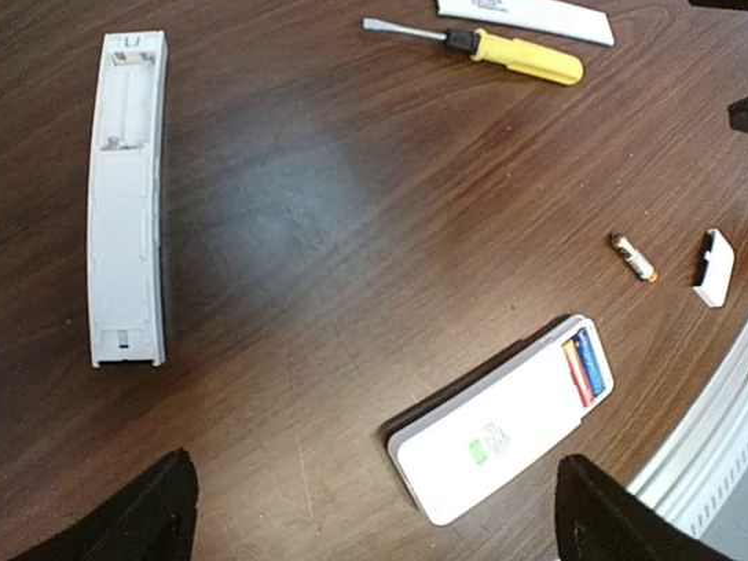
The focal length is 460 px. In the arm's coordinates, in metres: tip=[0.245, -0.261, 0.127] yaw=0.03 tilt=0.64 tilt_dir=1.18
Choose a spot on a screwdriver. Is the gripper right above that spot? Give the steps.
Screwdriver: at (534, 59)
Going straight down, the gripper lands at: (302, 395)
Offset right in the image ~ 0.130 m
Offset up in the image ~ 0.187 m
Image right, in the arm's axes = (cos(yaw), sin(yaw)) = (cos(0.03), sin(0.03)) = (1.000, 0.030)
Image up, in the arm's axes = (-sin(yaw), cos(yaw)) = (-0.030, 1.000)
Move = offset right * image right + offset up * image up = 0.130 * (1.000, 0.030) + 0.187 * (-0.030, 1.000) = (0.124, 0.191) m
Goal = tip + move = (0.245, -0.261) + (0.124, 0.191) = (0.369, -0.070) m
Length of the move = sqrt(0.124**2 + 0.191**2) = 0.228 m
Lined up (within 0.02 m)? 0.228 >= 0.02, so no
